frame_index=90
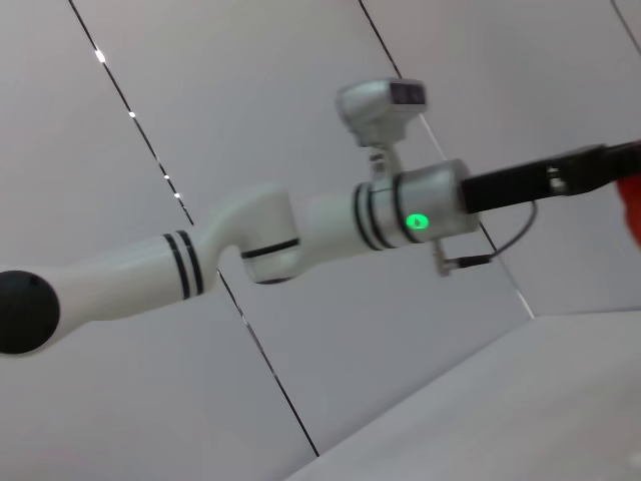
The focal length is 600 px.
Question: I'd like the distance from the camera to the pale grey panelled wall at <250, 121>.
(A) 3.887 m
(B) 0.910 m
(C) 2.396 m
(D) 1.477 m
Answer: (B) 0.910 m

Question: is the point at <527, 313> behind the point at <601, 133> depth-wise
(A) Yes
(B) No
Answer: (A) Yes

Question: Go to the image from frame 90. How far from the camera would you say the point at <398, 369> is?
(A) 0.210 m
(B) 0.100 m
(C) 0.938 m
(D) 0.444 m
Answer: (C) 0.938 m

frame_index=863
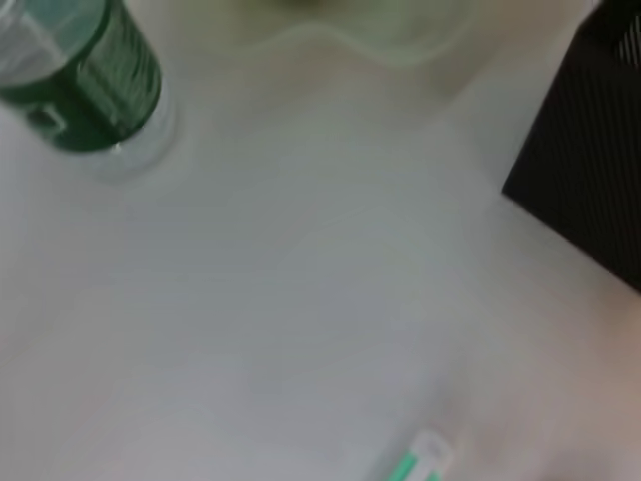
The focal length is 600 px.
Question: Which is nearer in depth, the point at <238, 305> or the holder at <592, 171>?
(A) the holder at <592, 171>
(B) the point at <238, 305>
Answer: (A) the holder at <592, 171>

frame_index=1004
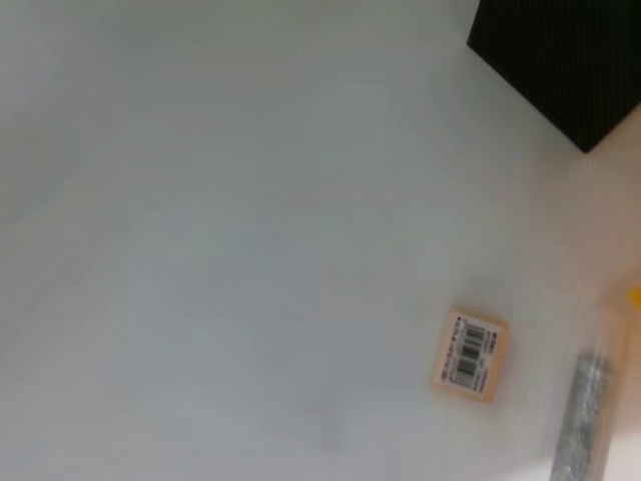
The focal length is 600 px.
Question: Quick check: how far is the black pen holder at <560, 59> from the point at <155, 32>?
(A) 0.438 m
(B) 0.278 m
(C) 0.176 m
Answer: (C) 0.176 m

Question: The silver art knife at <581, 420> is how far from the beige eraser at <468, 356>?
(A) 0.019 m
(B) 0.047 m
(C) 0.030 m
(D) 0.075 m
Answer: (B) 0.047 m

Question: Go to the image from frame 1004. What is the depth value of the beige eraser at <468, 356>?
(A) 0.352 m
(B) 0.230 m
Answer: (B) 0.230 m

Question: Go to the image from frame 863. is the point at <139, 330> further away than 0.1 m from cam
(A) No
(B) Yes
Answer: (B) Yes

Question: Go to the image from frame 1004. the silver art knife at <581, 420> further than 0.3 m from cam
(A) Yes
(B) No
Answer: (B) No

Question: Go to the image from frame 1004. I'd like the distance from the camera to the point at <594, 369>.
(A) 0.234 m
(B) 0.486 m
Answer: (A) 0.234 m

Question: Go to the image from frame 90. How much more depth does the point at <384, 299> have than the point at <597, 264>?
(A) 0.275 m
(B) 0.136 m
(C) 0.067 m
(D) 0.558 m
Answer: (B) 0.136 m

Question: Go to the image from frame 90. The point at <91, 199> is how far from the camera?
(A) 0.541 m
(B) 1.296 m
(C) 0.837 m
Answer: (C) 0.837 m

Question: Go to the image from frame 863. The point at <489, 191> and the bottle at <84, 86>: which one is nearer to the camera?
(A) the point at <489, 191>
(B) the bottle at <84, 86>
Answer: (B) the bottle at <84, 86>

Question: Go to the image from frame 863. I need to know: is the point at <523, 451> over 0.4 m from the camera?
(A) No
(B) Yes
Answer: (A) No

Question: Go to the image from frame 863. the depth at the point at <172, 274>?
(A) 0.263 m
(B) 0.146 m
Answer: (A) 0.263 m

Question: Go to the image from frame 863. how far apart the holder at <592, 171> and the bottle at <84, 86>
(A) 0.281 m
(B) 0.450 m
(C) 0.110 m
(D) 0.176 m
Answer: (D) 0.176 m

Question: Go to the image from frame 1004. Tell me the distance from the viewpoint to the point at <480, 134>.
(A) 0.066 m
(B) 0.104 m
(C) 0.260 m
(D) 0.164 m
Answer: (C) 0.260 m

